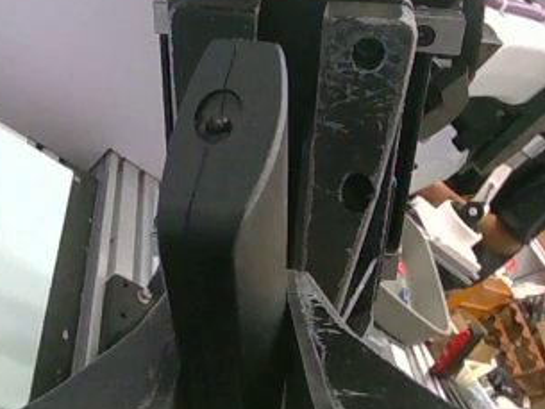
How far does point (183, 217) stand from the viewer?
79mm

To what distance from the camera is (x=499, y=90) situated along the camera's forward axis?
0.46m

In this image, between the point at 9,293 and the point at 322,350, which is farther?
the point at 9,293

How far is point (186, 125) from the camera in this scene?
0.08m

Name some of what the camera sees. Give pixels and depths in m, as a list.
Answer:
- remote control (227, 245): 0.079 m

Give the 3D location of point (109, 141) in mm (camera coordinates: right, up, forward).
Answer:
(-190, 73, 809)

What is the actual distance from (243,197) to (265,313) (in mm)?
23

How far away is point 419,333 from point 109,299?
1.724 feet

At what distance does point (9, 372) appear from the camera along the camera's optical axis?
1.648 ft

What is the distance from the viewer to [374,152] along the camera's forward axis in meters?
0.17

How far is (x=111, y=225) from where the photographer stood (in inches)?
27.97

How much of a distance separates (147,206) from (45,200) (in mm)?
141

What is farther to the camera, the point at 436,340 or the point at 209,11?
the point at 436,340

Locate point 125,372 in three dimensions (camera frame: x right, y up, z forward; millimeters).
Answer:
(-19, -22, 91)

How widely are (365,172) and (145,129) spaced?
2.184 feet

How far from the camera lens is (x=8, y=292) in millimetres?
552

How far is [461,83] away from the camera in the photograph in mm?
298

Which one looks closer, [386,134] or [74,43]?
[386,134]
